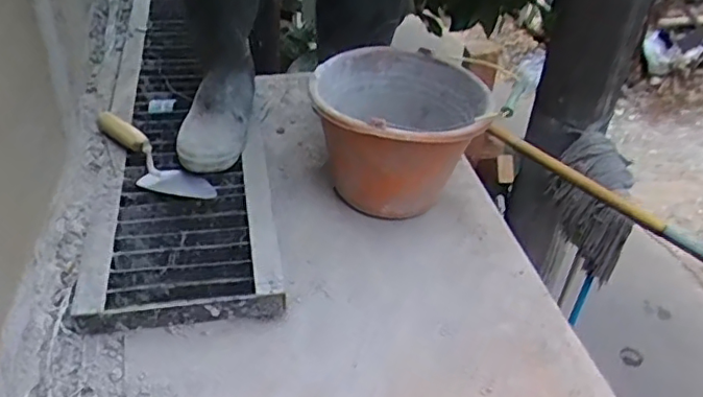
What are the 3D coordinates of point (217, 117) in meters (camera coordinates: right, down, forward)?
(-0.228, -0.137, 1.044)

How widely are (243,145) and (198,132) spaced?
0.249ft

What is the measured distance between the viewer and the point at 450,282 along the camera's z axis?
0.927 metres

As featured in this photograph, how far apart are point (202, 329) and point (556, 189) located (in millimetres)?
1311

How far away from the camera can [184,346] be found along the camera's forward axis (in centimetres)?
80.7

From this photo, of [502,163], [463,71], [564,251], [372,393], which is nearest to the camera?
[372,393]

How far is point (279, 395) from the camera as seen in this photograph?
0.766 metres

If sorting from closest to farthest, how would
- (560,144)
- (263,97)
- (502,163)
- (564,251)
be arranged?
1. (502,163)
2. (263,97)
3. (560,144)
4. (564,251)

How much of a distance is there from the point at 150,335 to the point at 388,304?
329 millimetres

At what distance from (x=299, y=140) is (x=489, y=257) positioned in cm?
42.3

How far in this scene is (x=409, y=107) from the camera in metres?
1.120

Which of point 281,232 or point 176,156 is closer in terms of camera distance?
point 281,232

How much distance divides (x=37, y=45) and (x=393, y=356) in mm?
638

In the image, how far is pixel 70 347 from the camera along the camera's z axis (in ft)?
2.519

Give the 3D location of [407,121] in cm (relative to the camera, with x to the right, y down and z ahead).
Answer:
(10.5, -14.4, 115.6)

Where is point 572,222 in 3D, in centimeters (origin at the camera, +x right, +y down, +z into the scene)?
(68.3, 7.3, 190.4)

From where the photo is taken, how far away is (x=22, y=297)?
703 millimetres

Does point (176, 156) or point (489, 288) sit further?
point (176, 156)

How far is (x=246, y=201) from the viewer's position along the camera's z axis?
95.9 centimetres

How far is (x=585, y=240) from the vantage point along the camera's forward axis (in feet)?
6.093

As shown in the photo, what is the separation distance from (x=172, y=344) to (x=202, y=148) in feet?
1.068

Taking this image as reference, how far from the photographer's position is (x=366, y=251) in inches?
37.61

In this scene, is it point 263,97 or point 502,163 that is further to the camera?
point 263,97
